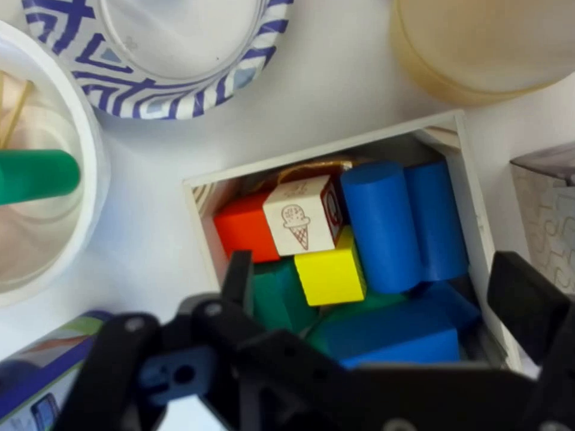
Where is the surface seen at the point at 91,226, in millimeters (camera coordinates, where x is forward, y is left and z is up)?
(226, 101, -6)

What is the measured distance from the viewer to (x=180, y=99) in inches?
9.14

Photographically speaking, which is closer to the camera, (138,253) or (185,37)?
(185,37)

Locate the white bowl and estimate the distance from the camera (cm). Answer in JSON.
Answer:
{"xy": [93, 197], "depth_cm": 22.0}

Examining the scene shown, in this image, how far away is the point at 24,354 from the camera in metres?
0.228

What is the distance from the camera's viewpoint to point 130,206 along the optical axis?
282 millimetres

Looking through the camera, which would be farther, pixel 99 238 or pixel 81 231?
pixel 99 238

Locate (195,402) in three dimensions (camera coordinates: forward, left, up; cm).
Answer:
(29.2, 6.1, -12.4)

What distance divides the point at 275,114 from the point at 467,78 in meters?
0.112

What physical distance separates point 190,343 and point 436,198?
143 millimetres

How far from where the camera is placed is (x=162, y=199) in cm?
27.8

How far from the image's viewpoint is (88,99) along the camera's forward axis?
0.239 metres

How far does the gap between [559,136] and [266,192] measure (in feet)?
0.527

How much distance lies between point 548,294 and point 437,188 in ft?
0.297

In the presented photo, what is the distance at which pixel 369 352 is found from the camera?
0.195 meters

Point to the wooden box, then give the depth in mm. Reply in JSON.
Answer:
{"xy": [320, 147], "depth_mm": 235}

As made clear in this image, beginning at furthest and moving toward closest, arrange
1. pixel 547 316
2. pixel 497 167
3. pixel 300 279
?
pixel 497 167 > pixel 300 279 > pixel 547 316

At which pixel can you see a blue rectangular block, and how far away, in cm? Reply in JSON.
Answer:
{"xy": [398, 341], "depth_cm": 19.6}

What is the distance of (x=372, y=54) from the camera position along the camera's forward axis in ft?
0.809

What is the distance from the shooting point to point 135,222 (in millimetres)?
283
